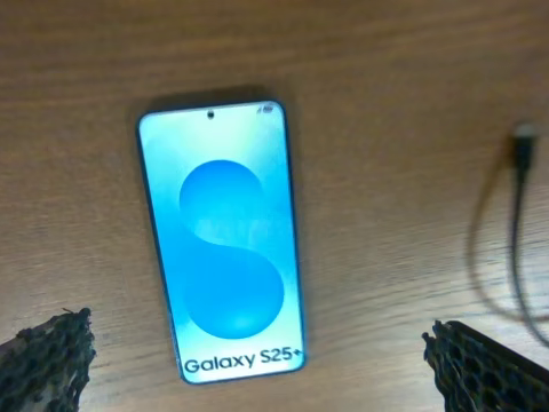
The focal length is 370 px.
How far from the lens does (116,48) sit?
182 millimetres

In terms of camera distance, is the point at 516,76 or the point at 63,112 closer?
the point at 63,112

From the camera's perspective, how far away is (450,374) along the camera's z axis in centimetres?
9.7

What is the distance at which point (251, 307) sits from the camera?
0.21m

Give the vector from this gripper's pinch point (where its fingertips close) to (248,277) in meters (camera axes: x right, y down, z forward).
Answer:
(-0.012, 0.006, 0.113)

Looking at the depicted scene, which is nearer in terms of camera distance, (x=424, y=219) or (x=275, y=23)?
(x=275, y=23)

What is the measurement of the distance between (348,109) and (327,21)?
4.6 centimetres

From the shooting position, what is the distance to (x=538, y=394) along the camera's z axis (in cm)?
6.7

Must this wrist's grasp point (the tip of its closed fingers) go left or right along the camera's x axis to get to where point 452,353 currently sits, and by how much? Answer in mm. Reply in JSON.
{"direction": "right", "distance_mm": 48}

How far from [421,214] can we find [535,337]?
12.5cm

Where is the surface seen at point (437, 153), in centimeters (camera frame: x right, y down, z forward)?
(9.3, -3.0, 21.3)

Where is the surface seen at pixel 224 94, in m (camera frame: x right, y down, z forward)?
(-0.026, -0.058, 0.193)

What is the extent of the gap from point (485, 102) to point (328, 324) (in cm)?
15.8

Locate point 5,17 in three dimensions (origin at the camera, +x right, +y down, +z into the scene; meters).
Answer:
(-0.129, -0.090, 0.174)

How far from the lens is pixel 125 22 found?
180 mm

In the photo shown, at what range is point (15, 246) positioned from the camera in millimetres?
198

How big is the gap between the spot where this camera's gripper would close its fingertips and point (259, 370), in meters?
0.14

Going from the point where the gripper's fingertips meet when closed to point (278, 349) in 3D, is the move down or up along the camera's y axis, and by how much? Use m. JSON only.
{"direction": "down", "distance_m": 0.052}

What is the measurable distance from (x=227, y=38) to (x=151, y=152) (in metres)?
0.07

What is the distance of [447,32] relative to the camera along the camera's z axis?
0.20 meters

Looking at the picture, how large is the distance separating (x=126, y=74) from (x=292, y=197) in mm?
106

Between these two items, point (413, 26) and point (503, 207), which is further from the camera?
point (503, 207)

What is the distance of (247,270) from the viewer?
20.8 centimetres

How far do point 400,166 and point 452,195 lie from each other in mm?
38

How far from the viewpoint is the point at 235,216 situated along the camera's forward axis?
0.20m
